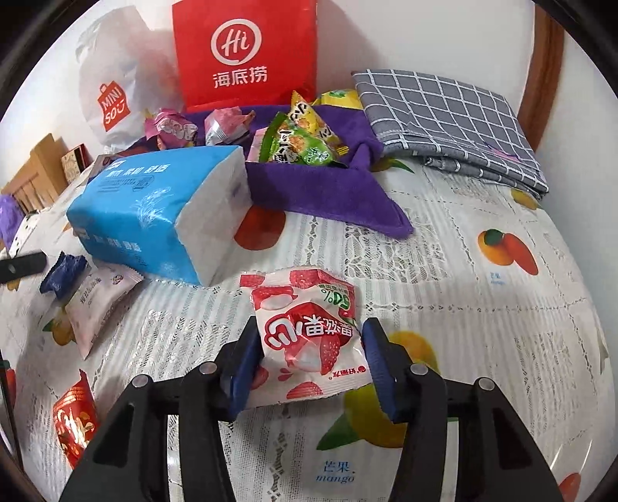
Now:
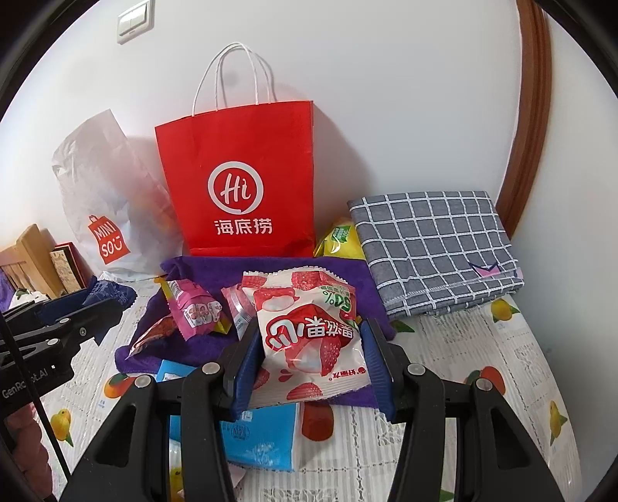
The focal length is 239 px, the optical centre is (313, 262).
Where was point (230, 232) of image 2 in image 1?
[227, 84]
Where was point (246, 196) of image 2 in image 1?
[245, 46]
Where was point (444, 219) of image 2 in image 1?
[456, 101]
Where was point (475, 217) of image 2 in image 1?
[491, 112]
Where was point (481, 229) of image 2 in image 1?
[499, 124]
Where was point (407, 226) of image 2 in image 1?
[413, 95]
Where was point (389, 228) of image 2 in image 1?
[392, 91]
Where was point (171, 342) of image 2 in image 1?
hidden
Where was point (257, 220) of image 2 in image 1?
[253, 69]
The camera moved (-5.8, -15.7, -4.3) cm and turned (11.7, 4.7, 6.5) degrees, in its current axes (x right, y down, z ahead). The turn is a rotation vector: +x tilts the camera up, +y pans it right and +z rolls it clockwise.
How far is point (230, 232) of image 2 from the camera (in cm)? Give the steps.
Match in image 1: (227, 84)
Lens distortion: too large to triangulate
Estimated depth: about 36.2 cm
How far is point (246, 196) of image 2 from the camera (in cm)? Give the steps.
Match in image 1: (245, 46)
Lens distortion: too large to triangulate
Estimated depth: about 32.1 cm
